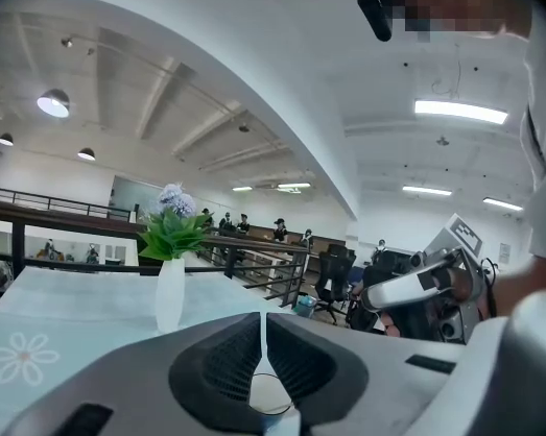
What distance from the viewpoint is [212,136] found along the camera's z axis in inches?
163.06

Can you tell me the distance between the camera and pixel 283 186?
221.66 inches

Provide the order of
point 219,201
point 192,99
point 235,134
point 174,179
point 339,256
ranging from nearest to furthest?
point 339,256 < point 192,99 < point 235,134 < point 174,179 < point 219,201

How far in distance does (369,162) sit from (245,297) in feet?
14.371

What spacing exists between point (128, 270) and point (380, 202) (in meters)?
5.720

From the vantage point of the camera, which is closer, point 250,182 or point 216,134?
point 216,134

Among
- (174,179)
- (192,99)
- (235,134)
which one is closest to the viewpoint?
(192,99)

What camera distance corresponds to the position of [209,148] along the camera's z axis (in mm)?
4788

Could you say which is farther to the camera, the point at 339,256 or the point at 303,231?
the point at 303,231

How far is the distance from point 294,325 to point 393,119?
3766 millimetres

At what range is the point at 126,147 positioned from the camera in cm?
384.4

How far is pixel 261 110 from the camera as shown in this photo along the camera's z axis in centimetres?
137.1

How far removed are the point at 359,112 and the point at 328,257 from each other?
2.738 metres

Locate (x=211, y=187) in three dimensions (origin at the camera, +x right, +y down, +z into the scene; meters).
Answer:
(-2.551, -1.326, 6.342)

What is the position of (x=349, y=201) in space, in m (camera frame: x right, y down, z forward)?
(1.821, -0.411, 3.643)

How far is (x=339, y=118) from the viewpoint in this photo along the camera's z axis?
2.754m

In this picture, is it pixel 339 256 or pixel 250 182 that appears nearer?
pixel 339 256

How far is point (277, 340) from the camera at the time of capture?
8.3cm

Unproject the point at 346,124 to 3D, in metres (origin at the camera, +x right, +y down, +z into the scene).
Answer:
(1.492, -1.931, 2.925)

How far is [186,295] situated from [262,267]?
1004 mm

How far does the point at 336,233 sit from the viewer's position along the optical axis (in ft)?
16.782

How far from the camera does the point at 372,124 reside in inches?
103.48

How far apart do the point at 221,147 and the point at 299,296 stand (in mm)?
4650
